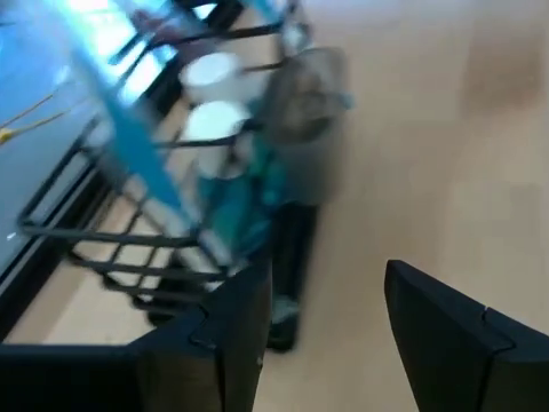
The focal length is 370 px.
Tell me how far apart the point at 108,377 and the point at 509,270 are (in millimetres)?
184

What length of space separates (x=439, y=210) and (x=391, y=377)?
9.2 centimetres

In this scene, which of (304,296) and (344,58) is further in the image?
(344,58)

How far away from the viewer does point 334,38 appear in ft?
1.098

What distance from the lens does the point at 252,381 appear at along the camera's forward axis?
8.2cm

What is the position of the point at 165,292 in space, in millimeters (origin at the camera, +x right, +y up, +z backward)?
(-52, -41, -178)

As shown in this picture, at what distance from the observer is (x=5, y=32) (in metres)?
3.491

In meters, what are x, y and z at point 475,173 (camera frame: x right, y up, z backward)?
(0.115, 0.019, -0.206)

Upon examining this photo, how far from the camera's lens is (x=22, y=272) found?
24.4 cm

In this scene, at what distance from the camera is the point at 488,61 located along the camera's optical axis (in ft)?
0.844

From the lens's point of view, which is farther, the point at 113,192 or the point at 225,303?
the point at 113,192

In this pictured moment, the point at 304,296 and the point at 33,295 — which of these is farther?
the point at 33,295

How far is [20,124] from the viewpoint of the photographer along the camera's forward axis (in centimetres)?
237.6

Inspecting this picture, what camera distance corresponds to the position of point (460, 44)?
0.278 metres

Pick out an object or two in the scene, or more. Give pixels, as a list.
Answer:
- caddy [170,234]

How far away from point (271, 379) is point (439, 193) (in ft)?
0.438

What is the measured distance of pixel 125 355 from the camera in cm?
3.5

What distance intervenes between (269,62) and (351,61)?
7.9 cm
